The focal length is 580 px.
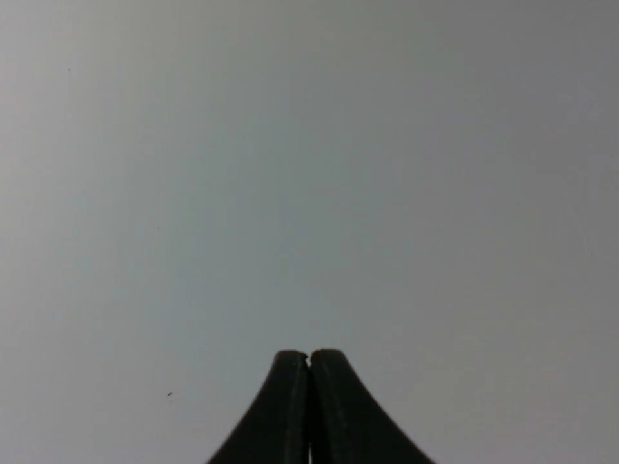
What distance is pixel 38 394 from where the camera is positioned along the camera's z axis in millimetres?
340

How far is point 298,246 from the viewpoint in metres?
0.344

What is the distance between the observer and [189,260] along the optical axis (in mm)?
346

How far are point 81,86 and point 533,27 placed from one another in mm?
277

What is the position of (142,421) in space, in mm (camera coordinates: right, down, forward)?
(-97, 110, 335)

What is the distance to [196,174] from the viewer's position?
35.2 cm

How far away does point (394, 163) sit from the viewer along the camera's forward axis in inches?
13.74

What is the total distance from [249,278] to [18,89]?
0.189 metres

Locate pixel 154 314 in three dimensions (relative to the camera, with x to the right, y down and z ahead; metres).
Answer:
(-0.092, 0.049, 0.343)

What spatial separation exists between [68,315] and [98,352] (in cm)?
2.9

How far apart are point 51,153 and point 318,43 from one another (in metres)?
0.177

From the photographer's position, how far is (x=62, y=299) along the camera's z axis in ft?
1.138

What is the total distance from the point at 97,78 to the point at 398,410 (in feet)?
0.882

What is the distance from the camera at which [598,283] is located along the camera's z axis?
33.8 centimetres

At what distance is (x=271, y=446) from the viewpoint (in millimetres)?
79

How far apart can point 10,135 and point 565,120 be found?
335 millimetres

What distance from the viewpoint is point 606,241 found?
34.1 centimetres

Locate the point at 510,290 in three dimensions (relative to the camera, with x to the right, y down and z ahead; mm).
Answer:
(114, 33, 338)
